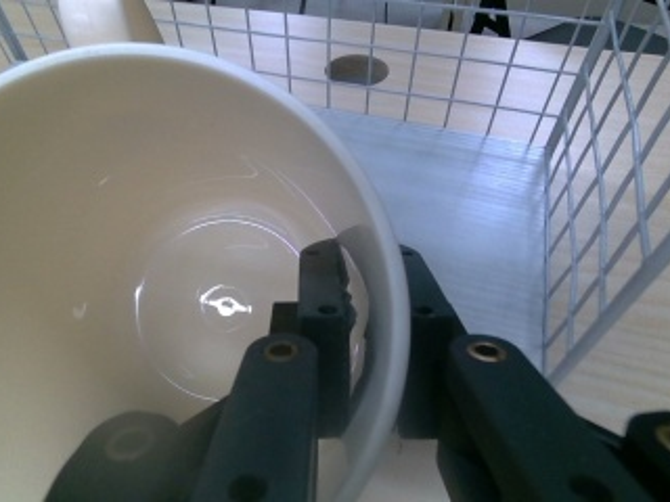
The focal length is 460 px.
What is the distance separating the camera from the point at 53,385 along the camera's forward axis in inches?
5.18

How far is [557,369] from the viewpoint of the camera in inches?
6.46

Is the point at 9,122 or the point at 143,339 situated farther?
the point at 143,339

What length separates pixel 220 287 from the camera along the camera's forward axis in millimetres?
165

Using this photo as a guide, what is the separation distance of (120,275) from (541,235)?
0.189 m

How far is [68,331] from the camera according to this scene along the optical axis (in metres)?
0.147

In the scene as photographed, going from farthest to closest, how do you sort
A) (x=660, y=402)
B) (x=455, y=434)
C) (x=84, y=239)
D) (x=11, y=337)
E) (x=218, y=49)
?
(x=218, y=49) > (x=660, y=402) > (x=84, y=239) > (x=11, y=337) > (x=455, y=434)

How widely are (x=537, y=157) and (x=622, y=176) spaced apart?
0.056 meters

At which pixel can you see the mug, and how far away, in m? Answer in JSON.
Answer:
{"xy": [124, 260], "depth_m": 0.162}

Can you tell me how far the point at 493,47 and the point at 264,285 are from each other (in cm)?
32.1

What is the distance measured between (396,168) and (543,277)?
0.314 feet

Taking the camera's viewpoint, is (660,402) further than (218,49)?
No

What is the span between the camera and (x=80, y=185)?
12.9 cm

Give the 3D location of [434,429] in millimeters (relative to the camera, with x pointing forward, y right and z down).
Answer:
(80, 17, 31)

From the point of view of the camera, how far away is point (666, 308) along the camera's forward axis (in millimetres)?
218

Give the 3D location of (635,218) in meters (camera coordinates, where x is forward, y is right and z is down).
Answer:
(0.252, 0.162, -0.018)

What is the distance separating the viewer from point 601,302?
0.459 ft

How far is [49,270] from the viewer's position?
0.137 m
